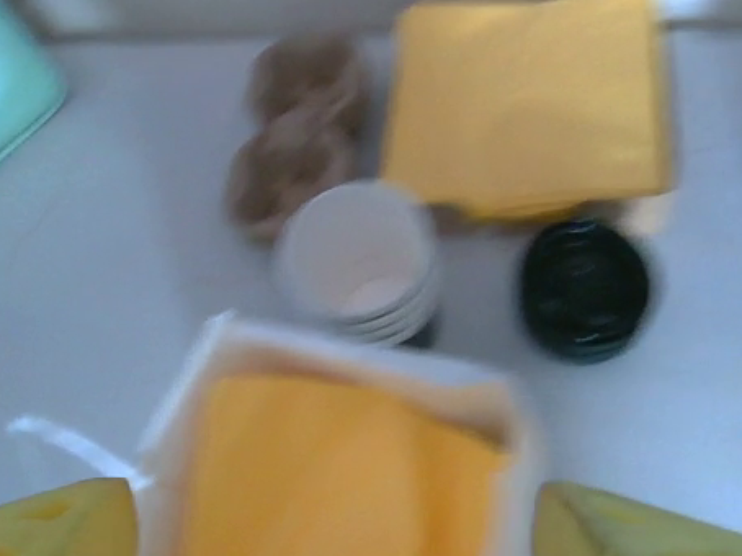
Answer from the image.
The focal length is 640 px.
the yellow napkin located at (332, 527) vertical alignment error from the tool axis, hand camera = down: 6 inches
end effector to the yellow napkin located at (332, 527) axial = 5 inches
